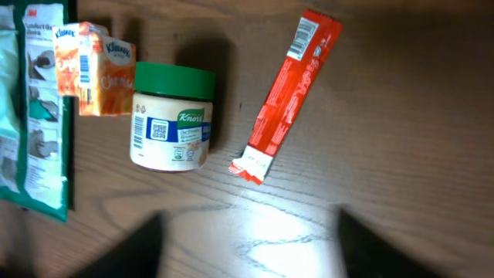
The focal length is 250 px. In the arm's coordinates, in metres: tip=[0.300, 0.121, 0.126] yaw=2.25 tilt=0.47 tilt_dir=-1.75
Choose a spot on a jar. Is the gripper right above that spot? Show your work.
Jar: pixel (172, 109)
Spot straight below the gripper: (293, 165)
Error right in the image ≈ -0.082 m
Error up in the image ≈ 0.048 m
Image right, in the arm's axes = (cos(yaw), sin(yaw)) = (cos(2.25), sin(2.25)) = (-0.628, 0.778)
Image up, in the arm's axes = (-sin(yaw), cos(yaw)) = (-0.778, -0.628)
Move = error right × image right + error up × image up = -0.082 × (-0.628, 0.778) + 0.048 × (-0.778, -0.628) = (0.014, -0.094) m
Goal = tip + move = (0.300, 0.121) + (0.014, -0.094) = (0.314, 0.027) m
Distance to move = √(0.014² + (-0.094)²) = 0.095 m
Lined up (within 0.02 m)? 0.095 ≥ 0.02, so no
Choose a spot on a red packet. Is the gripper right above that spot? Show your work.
Red packet: pixel (319, 29)
Spot straight below the gripper: (293, 165)
Error right in the image ≈ 0.021 m
Error up in the image ≈ 0.113 m
Image right, in the arm's axes = (cos(yaw), sin(yaw)) = (cos(2.25), sin(2.25)) = (-0.628, 0.778)
Image up, in the arm's axes = (-sin(yaw), cos(yaw)) = (-0.778, -0.628)
Move = error right × image right + error up × image up = 0.021 × (-0.628, 0.778) + 0.113 × (-0.778, -0.628) = (-0.101, -0.055) m
Goal = tip + move = (0.300, 0.121) + (-0.101, -0.055) = (0.199, 0.066) m
Distance to move = √((-0.101)² + (-0.055)²) = 0.115 m
Lined up (within 0.02 m)? 0.115 ≥ 0.02, so no
